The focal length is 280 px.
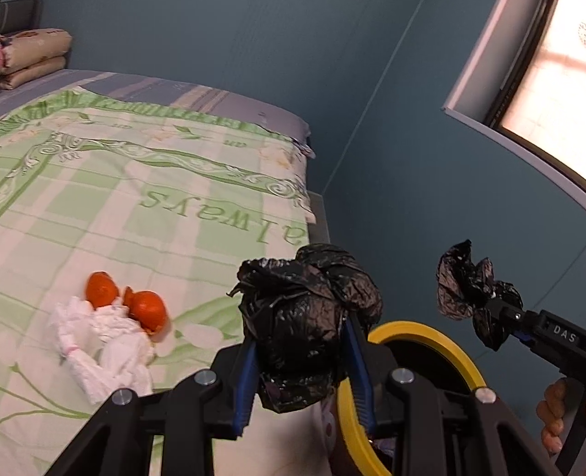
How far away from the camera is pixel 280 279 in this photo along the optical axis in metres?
0.10

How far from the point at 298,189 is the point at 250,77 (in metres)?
1.14

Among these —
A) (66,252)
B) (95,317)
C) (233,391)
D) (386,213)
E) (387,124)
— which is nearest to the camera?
(233,391)

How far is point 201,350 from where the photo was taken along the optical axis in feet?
1.04

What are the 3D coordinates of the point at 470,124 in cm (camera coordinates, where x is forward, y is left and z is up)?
(65.2, -50.8, 33.8)

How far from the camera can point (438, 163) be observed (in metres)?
0.78

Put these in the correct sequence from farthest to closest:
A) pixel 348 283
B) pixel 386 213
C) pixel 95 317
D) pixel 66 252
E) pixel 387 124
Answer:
pixel 387 124 → pixel 386 213 → pixel 66 252 → pixel 95 317 → pixel 348 283

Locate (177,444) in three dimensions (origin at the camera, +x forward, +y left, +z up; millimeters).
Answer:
(46, 26, -45)

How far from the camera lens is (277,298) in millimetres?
101

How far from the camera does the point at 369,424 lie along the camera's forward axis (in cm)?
5.8

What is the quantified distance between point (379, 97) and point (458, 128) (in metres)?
0.85

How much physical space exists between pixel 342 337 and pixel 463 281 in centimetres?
17.8

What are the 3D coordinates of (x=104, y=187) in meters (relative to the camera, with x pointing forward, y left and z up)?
(0.476, 0.386, 0.109)

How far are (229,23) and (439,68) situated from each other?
3.823 feet

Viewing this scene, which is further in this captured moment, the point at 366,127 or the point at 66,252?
the point at 366,127

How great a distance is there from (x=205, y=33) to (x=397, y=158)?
4.306 ft

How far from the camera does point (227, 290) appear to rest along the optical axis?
0.41m

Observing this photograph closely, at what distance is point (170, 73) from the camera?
1.41 metres

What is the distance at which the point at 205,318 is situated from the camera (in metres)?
0.36

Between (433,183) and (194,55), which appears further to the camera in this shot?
(194,55)

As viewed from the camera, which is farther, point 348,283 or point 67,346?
point 67,346

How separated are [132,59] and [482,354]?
2.16 m

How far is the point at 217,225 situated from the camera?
1.679 feet
